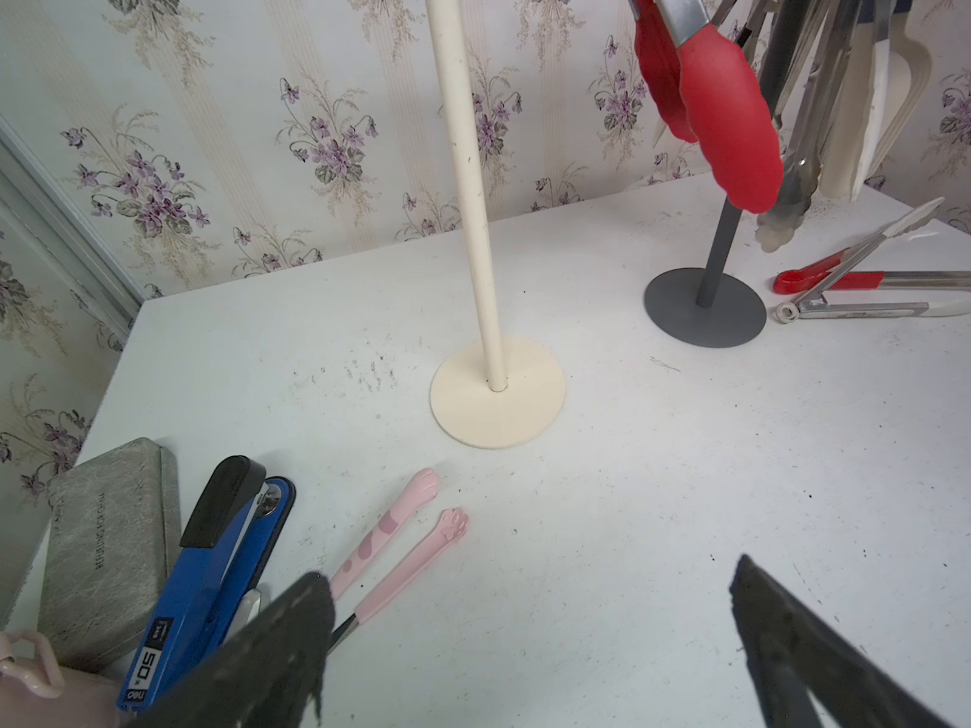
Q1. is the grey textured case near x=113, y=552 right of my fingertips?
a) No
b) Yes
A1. a

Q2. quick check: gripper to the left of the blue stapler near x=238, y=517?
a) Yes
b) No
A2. b

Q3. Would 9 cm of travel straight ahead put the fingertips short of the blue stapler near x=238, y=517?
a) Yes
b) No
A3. a

